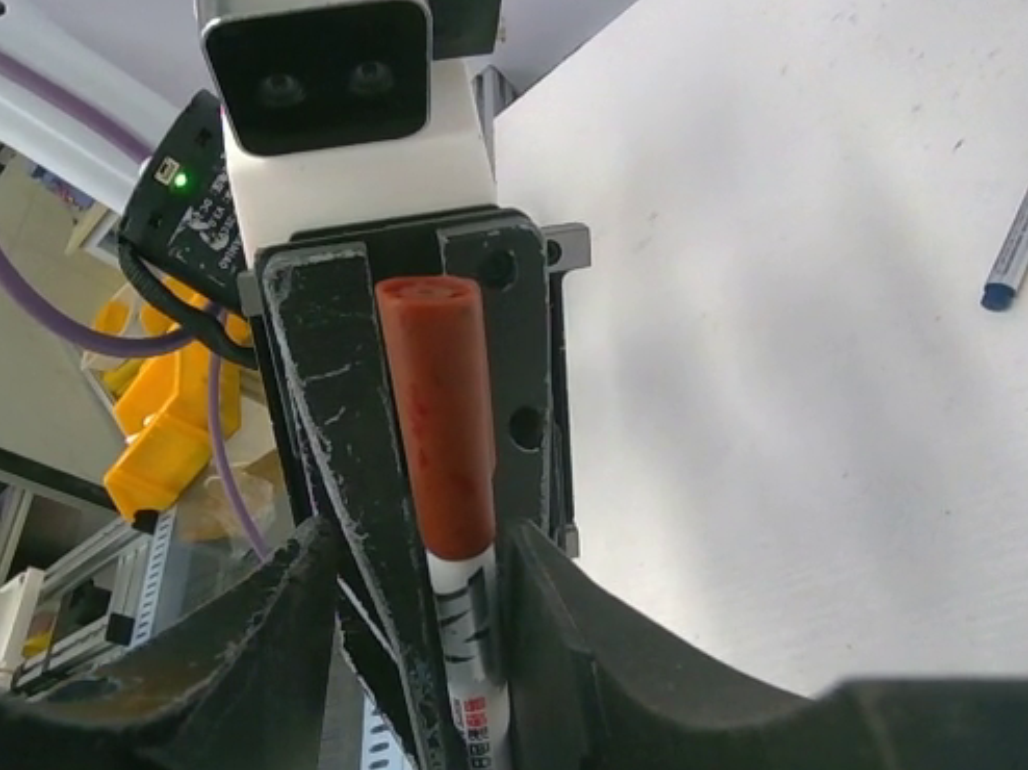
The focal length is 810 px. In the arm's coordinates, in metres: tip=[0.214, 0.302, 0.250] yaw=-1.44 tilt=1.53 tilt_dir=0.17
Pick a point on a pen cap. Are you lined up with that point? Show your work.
Pen cap: pixel (431, 315)
Going straight down, the gripper lands at: (903, 760)
Offset right in the image ≈ 0.047 m, ignoring height (the point only appears left of the landing spot because of the viewpoint)
Offset up in the image ≈ -0.008 m, ignoring height (the point only appears above the landing spot because of the viewpoint)
Image right, in the arm's axes = (cos(yaw), sin(yaw)) = (cos(-1.44), sin(-1.44)) = (0.130, -0.991)
Image up, in the arm's axes = (-sin(yaw), cos(yaw)) = (0.991, 0.130)
Move = offset right × image right + offset up × image up = 0.047 × (0.130, -0.991) + (-0.008) × (0.991, 0.130) = (-0.002, -0.048) m
New position = tip + move = (0.214, 0.302) + (-0.002, -0.048) = (0.212, 0.254) m
Distance to move = √((-0.002)² + (-0.048)²) = 0.048 m
Lined up (within 0.02 m)? 0.048 ≥ 0.02, so no
